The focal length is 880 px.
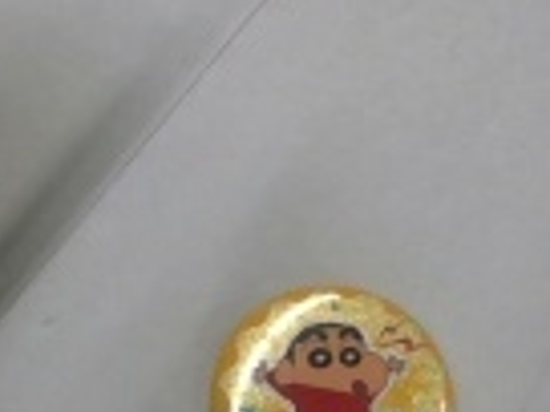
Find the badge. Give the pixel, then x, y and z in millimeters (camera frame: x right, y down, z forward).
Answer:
[329,405], at (9, 36, 156)

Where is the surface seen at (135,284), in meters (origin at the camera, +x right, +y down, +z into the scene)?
(-0.028, 0.016, 0.170)

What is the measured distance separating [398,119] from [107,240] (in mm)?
68

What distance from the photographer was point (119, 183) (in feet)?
0.59

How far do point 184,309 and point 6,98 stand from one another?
0.06m

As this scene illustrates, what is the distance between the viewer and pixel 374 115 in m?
0.19

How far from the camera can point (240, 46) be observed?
0.658 feet

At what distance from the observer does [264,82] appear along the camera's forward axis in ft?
0.64

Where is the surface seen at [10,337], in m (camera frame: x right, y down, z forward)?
(-0.051, 0.025, 0.164)

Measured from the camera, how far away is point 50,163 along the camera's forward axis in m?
0.18

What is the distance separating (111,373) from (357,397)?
46 millimetres

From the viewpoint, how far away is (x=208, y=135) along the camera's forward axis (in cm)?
18.8

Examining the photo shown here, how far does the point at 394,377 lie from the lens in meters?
0.16

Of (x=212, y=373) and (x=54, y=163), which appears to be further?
(x=54, y=163)

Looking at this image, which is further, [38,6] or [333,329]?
[38,6]

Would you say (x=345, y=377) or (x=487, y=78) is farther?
(x=487, y=78)

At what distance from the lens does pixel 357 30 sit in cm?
20.5
